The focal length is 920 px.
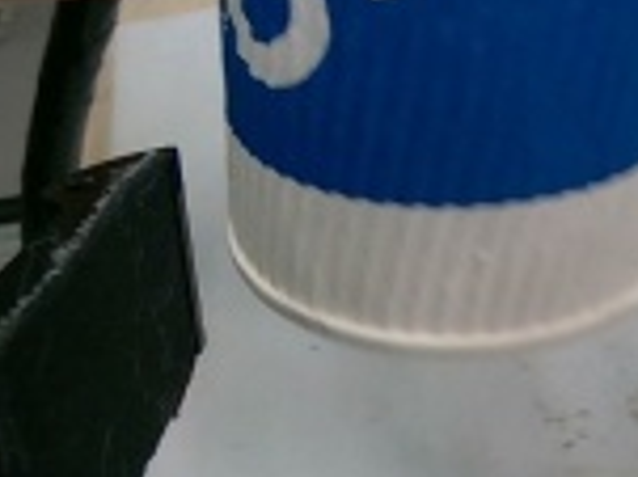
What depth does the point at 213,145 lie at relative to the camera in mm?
444

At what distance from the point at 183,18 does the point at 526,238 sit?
0.480 metres

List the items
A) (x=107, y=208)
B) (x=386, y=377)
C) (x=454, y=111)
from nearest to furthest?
(x=107, y=208), (x=454, y=111), (x=386, y=377)

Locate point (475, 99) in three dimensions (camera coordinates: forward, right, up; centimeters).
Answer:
(11.0, 1.9, 1.7)

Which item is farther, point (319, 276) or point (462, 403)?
point (462, 403)

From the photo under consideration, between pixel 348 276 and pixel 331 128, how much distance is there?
0.020 metres

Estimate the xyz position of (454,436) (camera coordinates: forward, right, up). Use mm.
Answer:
(281, 42, -62)

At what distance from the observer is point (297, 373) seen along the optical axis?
0.314 meters

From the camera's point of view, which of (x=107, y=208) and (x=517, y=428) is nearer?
(x=107, y=208)

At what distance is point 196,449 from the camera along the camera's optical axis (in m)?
0.296

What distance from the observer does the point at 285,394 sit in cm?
30.8

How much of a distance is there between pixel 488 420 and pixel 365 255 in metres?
0.178

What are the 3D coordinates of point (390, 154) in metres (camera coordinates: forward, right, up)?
(0.116, 0.009, 0.011)

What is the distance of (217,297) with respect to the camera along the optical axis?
0.354 metres

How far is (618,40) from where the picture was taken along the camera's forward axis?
0.111m

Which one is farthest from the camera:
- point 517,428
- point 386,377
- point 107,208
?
point 386,377

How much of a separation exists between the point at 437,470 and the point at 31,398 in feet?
0.708

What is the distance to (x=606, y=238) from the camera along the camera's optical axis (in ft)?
0.394

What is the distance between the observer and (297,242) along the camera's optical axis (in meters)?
0.128

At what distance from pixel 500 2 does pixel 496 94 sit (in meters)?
0.011

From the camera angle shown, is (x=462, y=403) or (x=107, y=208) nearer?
(x=107, y=208)

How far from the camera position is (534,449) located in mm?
272

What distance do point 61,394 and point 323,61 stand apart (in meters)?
0.057
